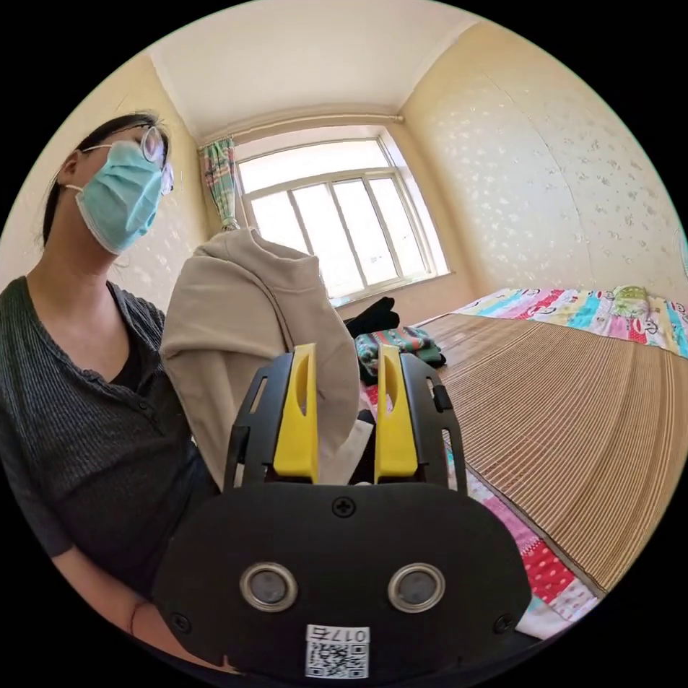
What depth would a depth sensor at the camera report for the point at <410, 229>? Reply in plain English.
From where the picture was taken, the point at <410, 229> is about 217 cm away.

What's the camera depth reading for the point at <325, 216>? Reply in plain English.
The depth at the point at <325, 216> is 205 cm.

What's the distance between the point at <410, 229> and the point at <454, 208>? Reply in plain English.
A straight line from the point at <410, 229> to the point at <454, 208> would be 59 cm long.

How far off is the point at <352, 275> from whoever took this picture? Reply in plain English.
The point at <352, 275> appears at a camera distance of 215 cm.

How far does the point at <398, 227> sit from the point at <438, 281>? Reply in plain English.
The point at <438, 281> and the point at <398, 227> sit about 81 cm from each other.

